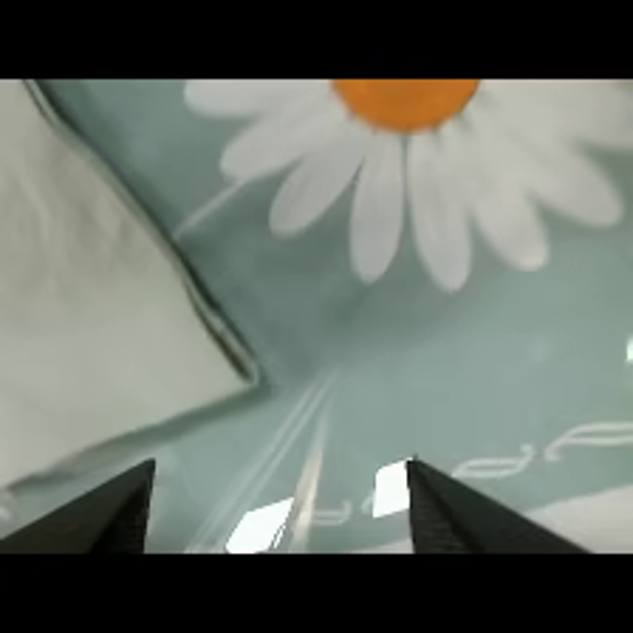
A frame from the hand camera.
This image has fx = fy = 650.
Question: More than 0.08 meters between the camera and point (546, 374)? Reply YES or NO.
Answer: YES

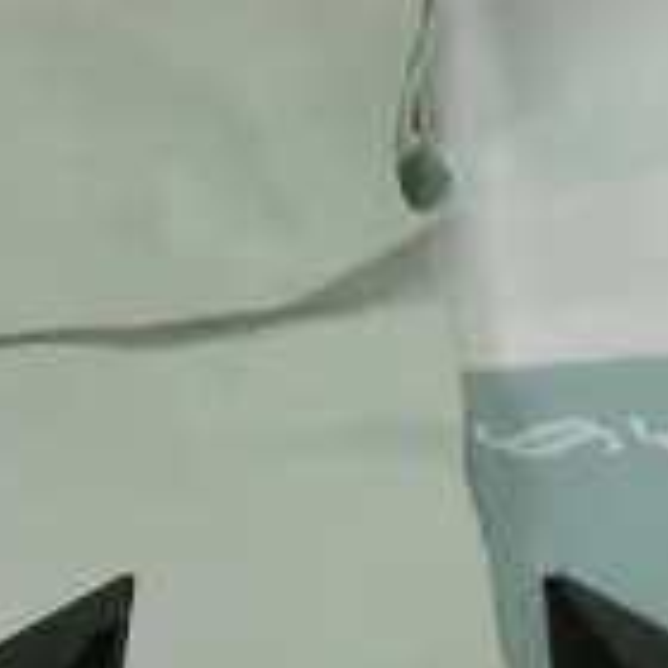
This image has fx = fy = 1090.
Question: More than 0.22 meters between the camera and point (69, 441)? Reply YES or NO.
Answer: YES

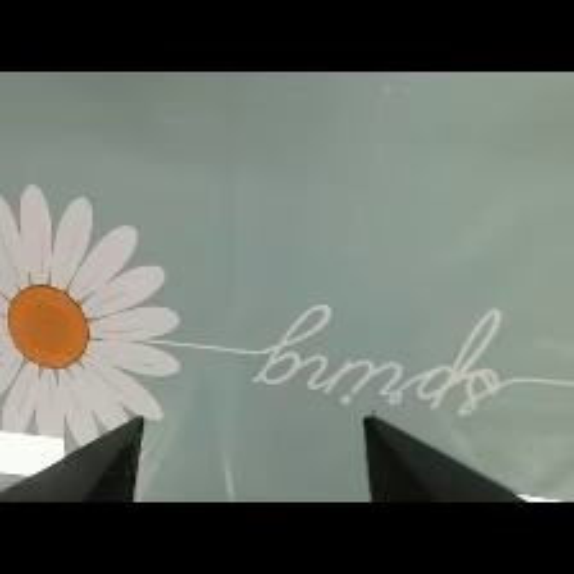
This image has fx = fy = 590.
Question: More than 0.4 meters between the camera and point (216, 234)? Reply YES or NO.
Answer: NO

